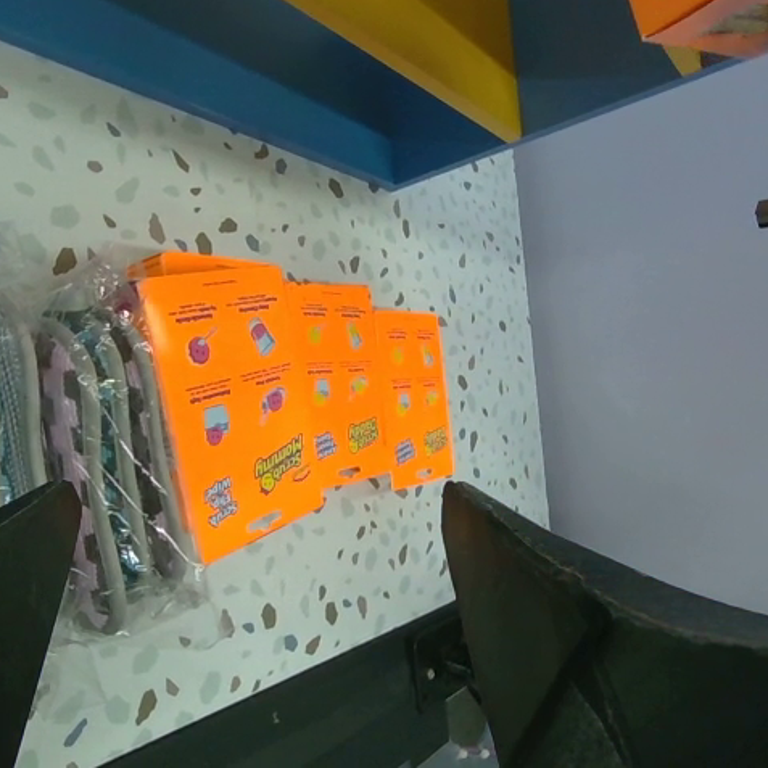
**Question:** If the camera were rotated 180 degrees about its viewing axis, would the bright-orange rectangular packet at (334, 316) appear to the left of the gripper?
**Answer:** Yes.

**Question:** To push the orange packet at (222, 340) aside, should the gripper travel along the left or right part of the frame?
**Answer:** Left.

